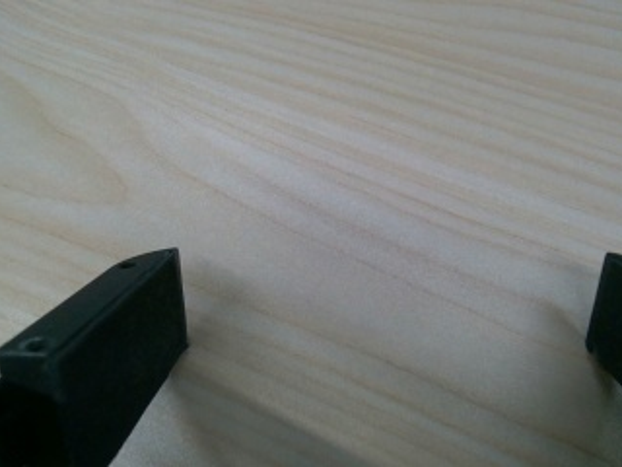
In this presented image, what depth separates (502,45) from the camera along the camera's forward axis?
0.451 ft

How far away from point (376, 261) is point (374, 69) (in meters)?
0.068

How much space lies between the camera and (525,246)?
0.344 feet

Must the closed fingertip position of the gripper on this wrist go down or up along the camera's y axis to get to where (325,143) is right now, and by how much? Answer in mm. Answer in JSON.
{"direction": "up", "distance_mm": 35}

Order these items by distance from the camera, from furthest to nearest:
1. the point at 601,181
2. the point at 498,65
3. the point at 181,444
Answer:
1. the point at 498,65
2. the point at 601,181
3. the point at 181,444

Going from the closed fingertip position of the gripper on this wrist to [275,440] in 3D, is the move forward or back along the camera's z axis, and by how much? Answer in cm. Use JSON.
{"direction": "back", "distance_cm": 2.1}

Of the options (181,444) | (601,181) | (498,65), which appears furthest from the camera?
(498,65)

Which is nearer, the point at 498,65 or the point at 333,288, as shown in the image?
the point at 333,288

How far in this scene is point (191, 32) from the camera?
0.149 meters

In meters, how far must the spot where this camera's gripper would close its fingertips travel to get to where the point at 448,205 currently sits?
0.025

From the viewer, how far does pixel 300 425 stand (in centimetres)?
9.1

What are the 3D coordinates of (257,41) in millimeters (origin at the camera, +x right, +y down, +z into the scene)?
(-18, -65, 145)

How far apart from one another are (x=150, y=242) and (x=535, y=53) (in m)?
0.134

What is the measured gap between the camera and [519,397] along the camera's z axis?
89mm

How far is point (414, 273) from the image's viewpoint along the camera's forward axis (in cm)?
10.4

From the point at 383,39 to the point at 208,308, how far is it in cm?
10.4

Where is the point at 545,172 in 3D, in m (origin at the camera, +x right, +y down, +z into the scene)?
(0.066, -0.017, 0.114)

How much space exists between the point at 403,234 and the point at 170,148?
7.2 cm

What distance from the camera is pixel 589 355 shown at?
9.2cm

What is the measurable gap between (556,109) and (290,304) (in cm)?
10.0

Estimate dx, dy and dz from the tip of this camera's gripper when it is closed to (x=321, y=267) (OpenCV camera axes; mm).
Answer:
(-15, 0, -5)

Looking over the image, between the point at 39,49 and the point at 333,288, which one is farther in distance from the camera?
the point at 39,49

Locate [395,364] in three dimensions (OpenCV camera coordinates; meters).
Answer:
(0.019, 0.030, 0.095)

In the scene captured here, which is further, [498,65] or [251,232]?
[498,65]

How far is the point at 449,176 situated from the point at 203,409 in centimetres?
8.6

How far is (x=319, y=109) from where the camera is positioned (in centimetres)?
13.0

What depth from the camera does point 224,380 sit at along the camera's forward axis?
9.6 cm
